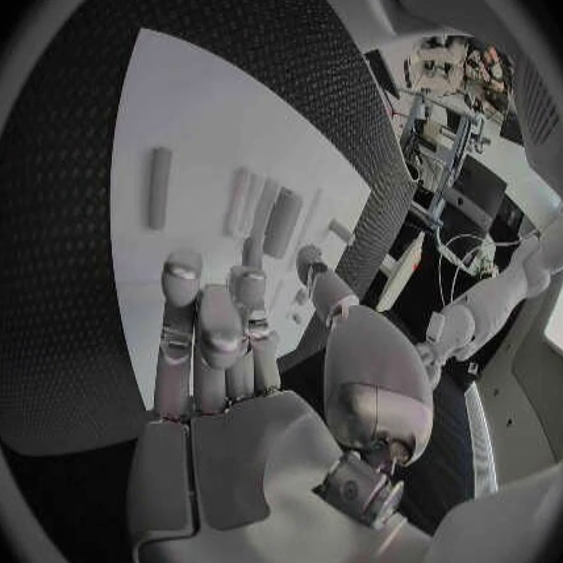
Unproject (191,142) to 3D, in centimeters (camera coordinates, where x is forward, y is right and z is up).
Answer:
(11.4, -7.2, 9.0)

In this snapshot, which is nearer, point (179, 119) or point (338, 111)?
point (179, 119)

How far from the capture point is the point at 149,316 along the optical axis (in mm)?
159

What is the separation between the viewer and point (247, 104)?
0.404 feet

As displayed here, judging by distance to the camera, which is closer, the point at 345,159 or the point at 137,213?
the point at 137,213

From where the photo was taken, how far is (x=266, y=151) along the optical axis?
158mm

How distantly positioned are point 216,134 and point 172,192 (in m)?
0.053

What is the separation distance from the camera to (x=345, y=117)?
19.2cm

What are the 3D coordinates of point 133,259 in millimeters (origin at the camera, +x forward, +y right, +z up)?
(125, -134, 17)

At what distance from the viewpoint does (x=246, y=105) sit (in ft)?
0.404

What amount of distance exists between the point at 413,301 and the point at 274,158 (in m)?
3.138

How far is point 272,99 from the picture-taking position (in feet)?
0.435

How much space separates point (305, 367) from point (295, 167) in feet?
3.365

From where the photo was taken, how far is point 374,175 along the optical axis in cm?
30.4

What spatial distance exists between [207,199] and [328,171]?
0.163 m

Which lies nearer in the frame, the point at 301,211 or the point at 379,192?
the point at 301,211

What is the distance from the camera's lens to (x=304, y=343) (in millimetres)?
532
